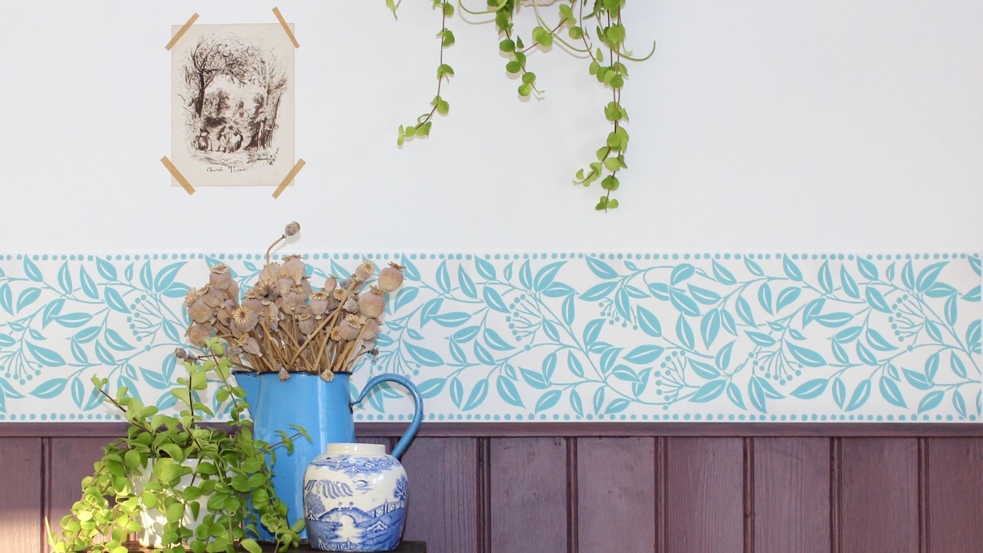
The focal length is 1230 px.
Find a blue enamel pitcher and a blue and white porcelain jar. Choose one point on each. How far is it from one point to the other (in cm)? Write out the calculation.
Blue enamel pitcher: at (315, 419), depth ≈ 166.9 cm
Blue and white porcelain jar: at (355, 499), depth ≈ 157.2 cm
Gap in the image plane ≈ 11.1 cm
Depth gap = 166.9 - 157.2 = 9.7 cm
Total distance = √(gap in the image plane² + depth gap²) = √(11.1² + 9.7²) = 14.7 cm
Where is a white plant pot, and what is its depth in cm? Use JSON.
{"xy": [159, 517], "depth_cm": 162.7}
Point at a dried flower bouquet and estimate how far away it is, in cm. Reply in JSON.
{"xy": [291, 317], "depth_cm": 167.9}
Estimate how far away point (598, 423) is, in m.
1.801
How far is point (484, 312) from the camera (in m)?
1.827
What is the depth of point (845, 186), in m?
1.835
